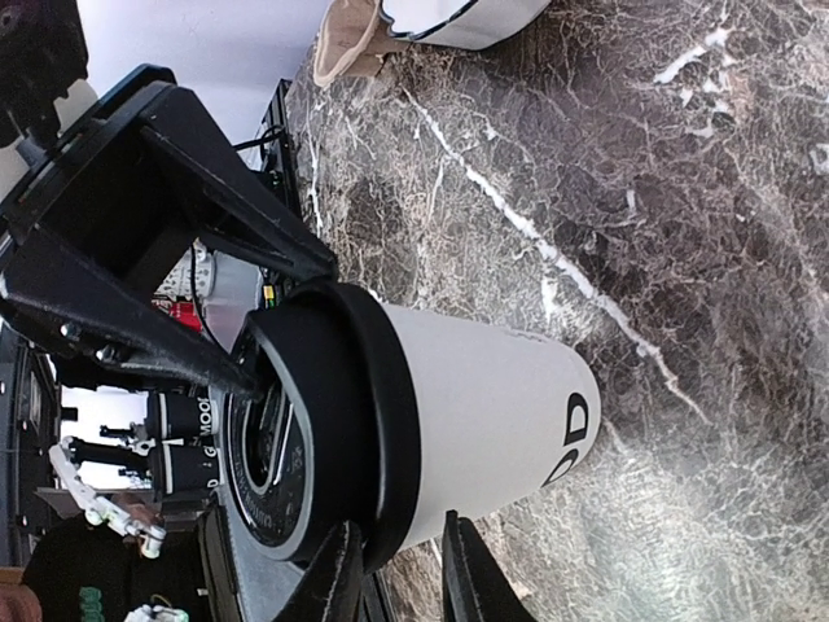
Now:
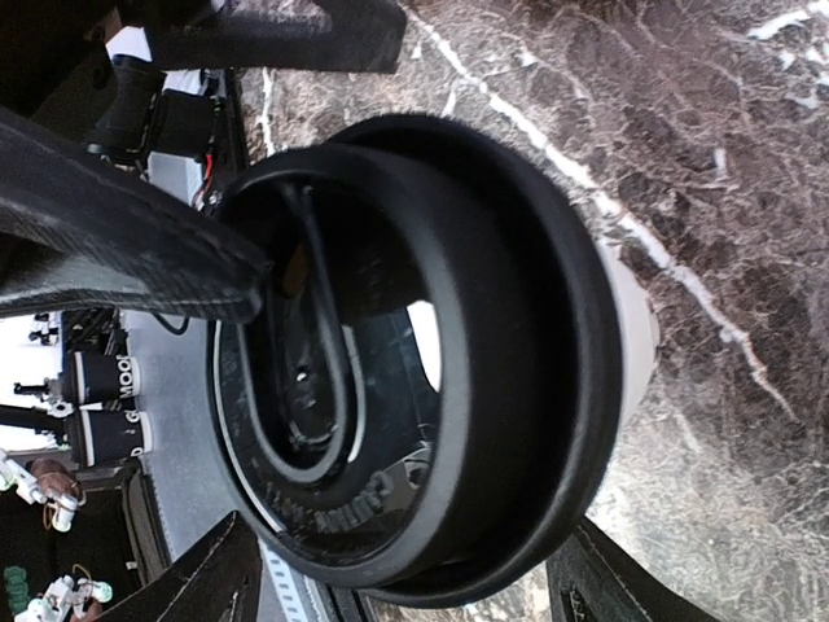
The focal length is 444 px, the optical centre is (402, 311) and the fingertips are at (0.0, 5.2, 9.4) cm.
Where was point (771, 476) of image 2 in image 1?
[691, 476]
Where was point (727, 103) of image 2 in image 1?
[636, 148]
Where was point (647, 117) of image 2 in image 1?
[574, 172]
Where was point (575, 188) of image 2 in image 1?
[524, 239]
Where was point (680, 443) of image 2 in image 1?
[611, 448]
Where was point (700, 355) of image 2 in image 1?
[621, 370]
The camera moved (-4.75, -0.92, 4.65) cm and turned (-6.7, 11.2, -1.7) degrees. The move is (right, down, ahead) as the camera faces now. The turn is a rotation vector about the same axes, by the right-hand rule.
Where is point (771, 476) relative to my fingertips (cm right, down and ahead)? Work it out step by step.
In image 1: (691, 476)
Lens distortion: too large to triangulate
Depth: about 10.4 cm
Right of the camera: about 12.2 cm
Down from the camera: about 5.4 cm
Offset = (right, down, depth) - fingertips = (12.2, 5.4, 10.4) - (0.0, 5.2, 9.4) = (12.2, 0.2, 1.0) cm
Between the fingers? no
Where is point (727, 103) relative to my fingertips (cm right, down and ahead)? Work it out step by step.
In image 1: (636, 148)
Lens distortion: too large to triangulate
Depth: about 11.3 cm
Right of the camera: about 11.2 cm
Down from the camera: about -7.2 cm
Offset = (right, down, depth) - fingertips = (11.2, -7.2, 11.3) - (0.0, 5.2, 9.4) = (11.2, -12.4, 1.9) cm
Between the fingers? no
